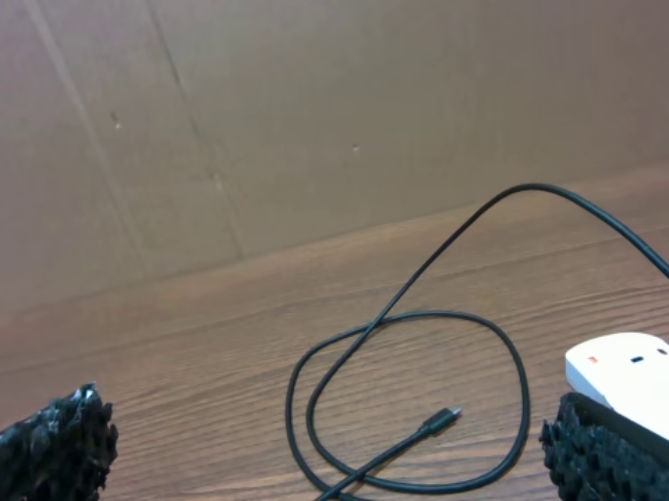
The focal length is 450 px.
Which object, the spot at column 556, row 294 or the spot at column 634, row 121, has more distance to the camera?

spot at column 634, row 121

In the actual world, the spot at column 42, row 436 is how far from the spot at column 634, row 121 (centimetres)?

69.0

quick check: the spot at column 512, row 241 or the spot at column 294, row 439 closer to cam?

spot at column 294, row 439

Say the depth of the spot at column 42, row 436. Give it in centimetres.

7.3

Give me the range from the camera to the spot at column 204, row 135. Give it in centimetres.

59.0

If I'm looking through this camera, how far away is the spot at column 77, row 368 (centimetres)?

51.3

